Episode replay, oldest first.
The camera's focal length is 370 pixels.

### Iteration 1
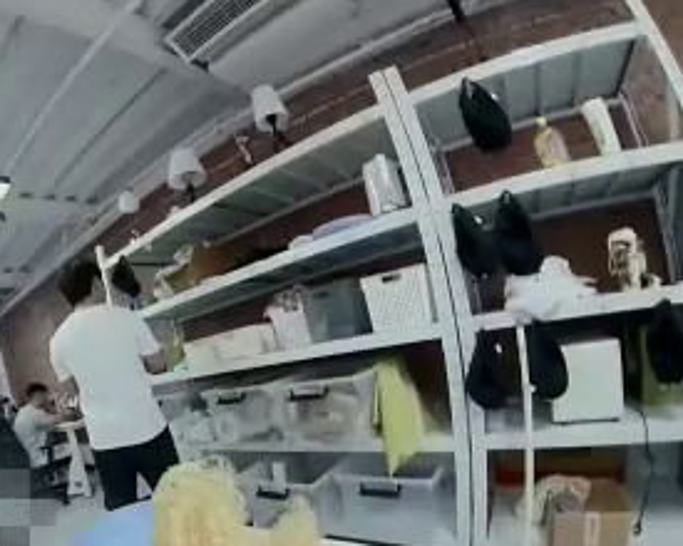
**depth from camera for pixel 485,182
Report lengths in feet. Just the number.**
6

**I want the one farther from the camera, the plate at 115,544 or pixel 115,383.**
pixel 115,383

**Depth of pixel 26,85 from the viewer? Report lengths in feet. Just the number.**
5


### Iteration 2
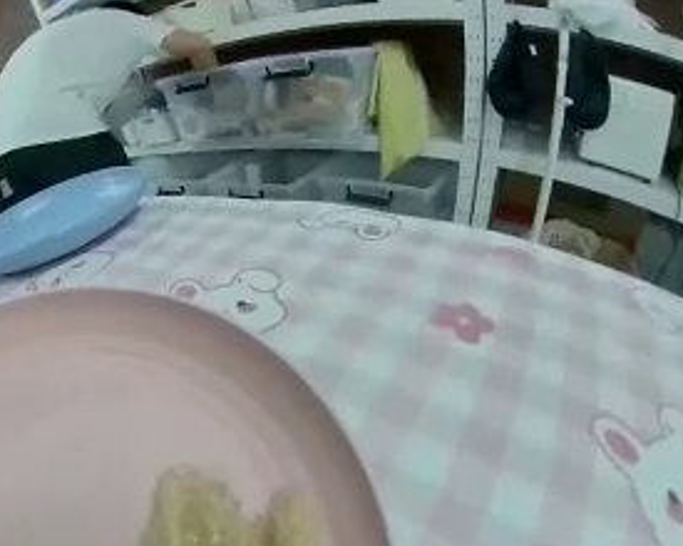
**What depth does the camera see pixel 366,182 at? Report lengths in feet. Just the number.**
5

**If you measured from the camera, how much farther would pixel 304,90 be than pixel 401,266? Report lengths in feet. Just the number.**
3


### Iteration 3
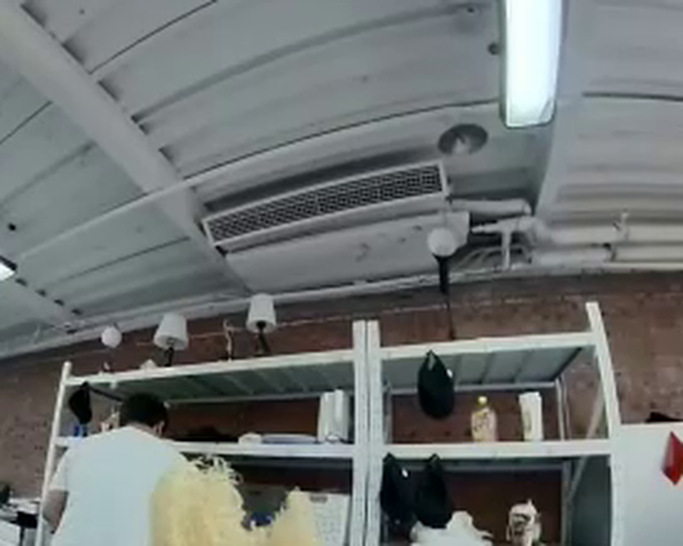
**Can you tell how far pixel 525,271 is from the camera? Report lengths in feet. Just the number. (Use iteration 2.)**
1

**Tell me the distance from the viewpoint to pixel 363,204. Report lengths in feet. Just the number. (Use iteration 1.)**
7

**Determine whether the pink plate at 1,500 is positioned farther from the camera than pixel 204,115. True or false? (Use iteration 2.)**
False.

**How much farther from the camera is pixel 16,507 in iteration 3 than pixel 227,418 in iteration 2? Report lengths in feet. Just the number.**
5

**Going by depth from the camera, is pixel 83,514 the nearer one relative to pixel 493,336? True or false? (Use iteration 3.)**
True.

